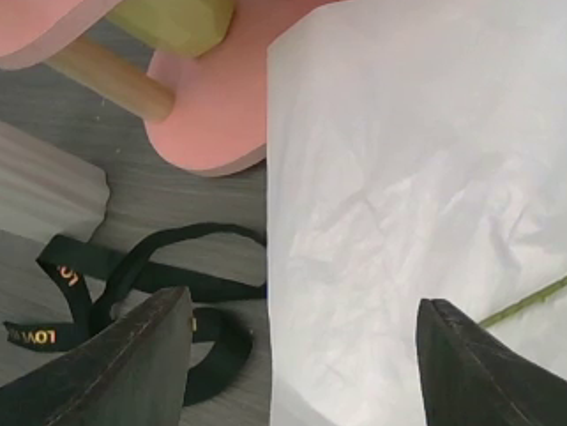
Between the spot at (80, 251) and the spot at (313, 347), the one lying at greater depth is the spot at (80, 251).
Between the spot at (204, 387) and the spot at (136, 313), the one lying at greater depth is the spot at (204, 387).
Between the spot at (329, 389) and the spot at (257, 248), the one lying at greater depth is the spot at (257, 248).
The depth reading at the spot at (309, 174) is 44.4 centimetres.
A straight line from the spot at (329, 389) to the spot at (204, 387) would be 10.3 centimetres long.
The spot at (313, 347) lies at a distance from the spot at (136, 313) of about 29.9 centimetres.
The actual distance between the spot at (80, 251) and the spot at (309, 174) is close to 22.8 centimetres.
